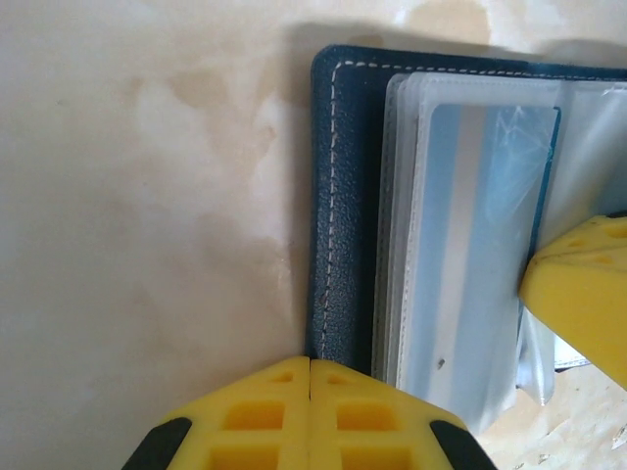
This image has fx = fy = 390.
[request] Depth to the light blue card at [485, 225], please. Report lengths in cm.
[reply] 9.0 centimeters
[request] How much farther from the viewer is the point at [529, 372] than the point at [170, 113] in cm?
[reply] 5.2 centimeters
[request] Estimate the distance between the camera and the navy grained cover at [338, 196]. Report lengths in cm.
[reply] 8.3 centimeters
